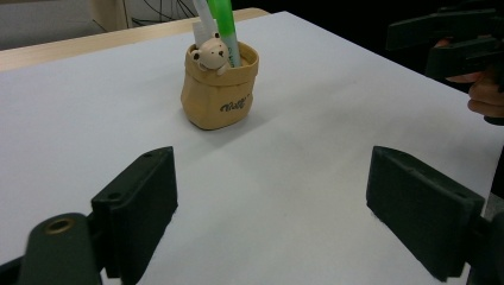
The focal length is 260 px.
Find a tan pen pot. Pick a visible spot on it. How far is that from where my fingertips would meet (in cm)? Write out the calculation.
Where the fingertips would meet: pixel (275, 157), depth ≈ 11.2 cm
Tan pen pot: pixel (215, 97), depth ≈ 26.3 cm
Forward = object depth − fingertip depth = 26.3 − 11.2 = 15.1 cm
Right of the fingertips ≈ -4.6 cm
Down from the fingertips ≈ -5.2 cm
Straight-line distance = √(forward² + right² + down²) = √(15.1² + (-4.6)² + (-5.2)²) = 16.6 cm
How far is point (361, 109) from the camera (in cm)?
38.1
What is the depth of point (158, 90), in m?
0.333
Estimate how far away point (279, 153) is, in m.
0.288
